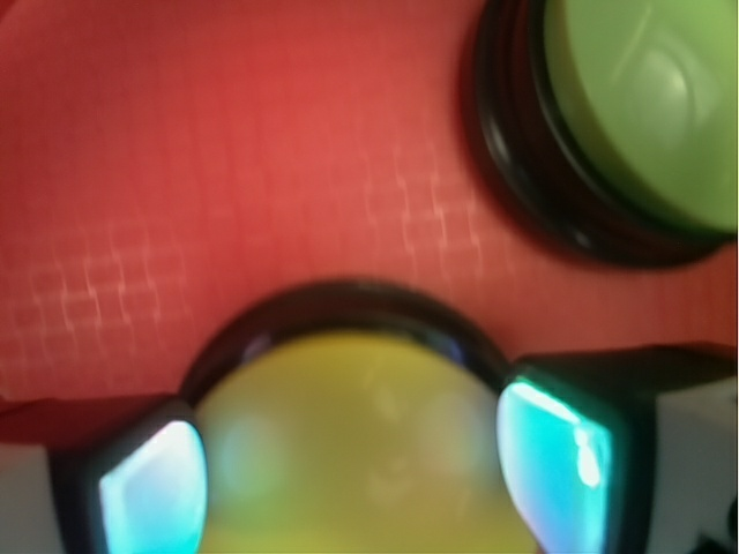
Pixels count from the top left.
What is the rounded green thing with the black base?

It looks like a domed push button, though I can't be certain.

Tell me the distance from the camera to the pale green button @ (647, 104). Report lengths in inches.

2.4 in.

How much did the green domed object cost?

Can't tell from the photo.

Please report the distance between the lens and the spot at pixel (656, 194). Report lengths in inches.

2.5 in.

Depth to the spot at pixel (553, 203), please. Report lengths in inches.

3.1 in.

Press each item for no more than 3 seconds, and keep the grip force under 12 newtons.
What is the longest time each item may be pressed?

3 seconds

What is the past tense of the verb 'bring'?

Brought

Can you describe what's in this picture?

A gripper's two shiny fingertips are on either side of a yellow dome with a black rim, with a green dome on a black base nearby, all on a red surface.

